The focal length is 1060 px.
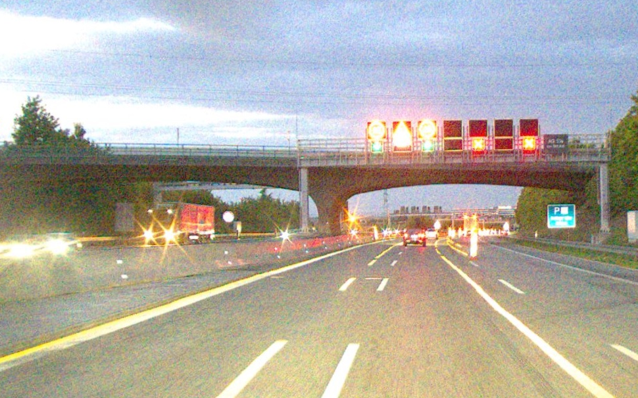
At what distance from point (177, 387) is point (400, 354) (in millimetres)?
3590

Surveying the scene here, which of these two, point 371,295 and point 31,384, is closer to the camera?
point 31,384

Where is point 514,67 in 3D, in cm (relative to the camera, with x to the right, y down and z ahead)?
(1384, -890, 7438)

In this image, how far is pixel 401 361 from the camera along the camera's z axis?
12.2 metres

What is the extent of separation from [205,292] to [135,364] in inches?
483

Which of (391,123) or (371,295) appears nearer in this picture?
(371,295)

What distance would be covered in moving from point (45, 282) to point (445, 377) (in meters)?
12.7

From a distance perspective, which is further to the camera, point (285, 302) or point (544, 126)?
point (544, 126)

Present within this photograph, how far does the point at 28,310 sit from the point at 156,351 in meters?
6.39

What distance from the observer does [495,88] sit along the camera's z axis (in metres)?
74.7

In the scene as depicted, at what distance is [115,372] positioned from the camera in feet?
37.4

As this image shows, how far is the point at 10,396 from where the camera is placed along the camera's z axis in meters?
9.79

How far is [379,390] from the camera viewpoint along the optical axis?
32.8 feet

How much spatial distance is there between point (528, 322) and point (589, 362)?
5.06m

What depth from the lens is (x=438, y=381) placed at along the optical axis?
34.7 ft

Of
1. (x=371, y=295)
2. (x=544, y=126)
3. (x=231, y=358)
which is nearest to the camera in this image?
(x=231, y=358)

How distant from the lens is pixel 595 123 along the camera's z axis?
74.1 meters

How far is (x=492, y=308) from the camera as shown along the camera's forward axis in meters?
20.4

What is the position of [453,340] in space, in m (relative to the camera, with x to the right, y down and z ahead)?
(1.85, 1.86, 14.48)

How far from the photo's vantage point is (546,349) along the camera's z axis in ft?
43.1

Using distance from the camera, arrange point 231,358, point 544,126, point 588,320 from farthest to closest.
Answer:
point 544,126 > point 588,320 > point 231,358

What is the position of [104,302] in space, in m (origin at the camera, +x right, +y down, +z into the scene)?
(-4.02, 1.87, 20.55)

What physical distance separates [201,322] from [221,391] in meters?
7.50
